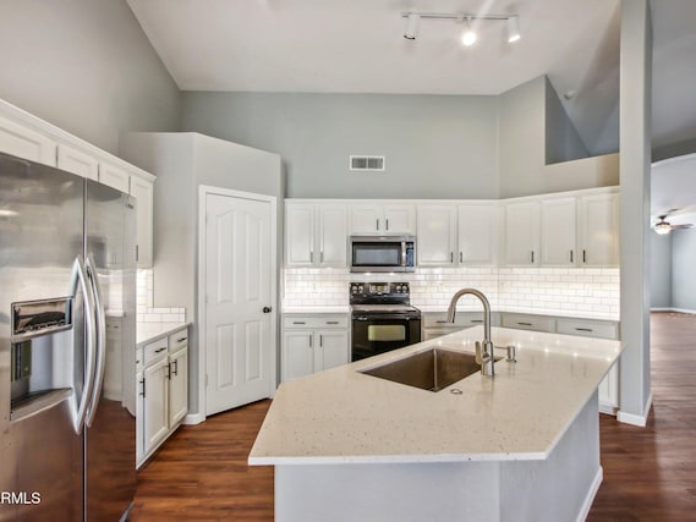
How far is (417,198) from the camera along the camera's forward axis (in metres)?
4.68

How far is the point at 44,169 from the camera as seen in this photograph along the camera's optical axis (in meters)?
1.35

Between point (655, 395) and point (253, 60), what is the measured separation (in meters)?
5.76

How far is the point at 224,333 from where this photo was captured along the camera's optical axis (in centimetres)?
346

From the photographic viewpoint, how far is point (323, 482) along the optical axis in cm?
122

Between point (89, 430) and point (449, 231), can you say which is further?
point (449, 231)

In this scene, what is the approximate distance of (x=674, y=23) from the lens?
3.55 metres

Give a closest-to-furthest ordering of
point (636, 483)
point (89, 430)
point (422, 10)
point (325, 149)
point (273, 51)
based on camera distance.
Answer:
1. point (89, 430)
2. point (636, 483)
3. point (422, 10)
4. point (273, 51)
5. point (325, 149)

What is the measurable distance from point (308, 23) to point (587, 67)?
3.25 m

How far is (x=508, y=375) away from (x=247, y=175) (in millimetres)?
3066

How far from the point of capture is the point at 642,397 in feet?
10.5

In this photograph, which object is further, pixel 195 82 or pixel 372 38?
pixel 195 82

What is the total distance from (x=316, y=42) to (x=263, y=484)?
3930 mm

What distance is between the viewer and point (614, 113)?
204 inches

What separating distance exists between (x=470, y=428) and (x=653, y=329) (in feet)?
31.6

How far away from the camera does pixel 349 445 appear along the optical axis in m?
1.03

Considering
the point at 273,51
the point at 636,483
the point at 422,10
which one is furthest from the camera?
the point at 273,51

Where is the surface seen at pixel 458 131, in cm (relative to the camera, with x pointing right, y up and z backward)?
(147, 173, -473)

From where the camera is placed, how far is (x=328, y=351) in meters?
3.98

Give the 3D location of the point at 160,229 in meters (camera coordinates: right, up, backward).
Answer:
(-1.73, 0.29, -3.24)

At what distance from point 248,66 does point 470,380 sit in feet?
13.2

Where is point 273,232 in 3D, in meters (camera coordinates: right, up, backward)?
(-0.83, 0.31, -3.89)

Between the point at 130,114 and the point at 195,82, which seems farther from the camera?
the point at 195,82
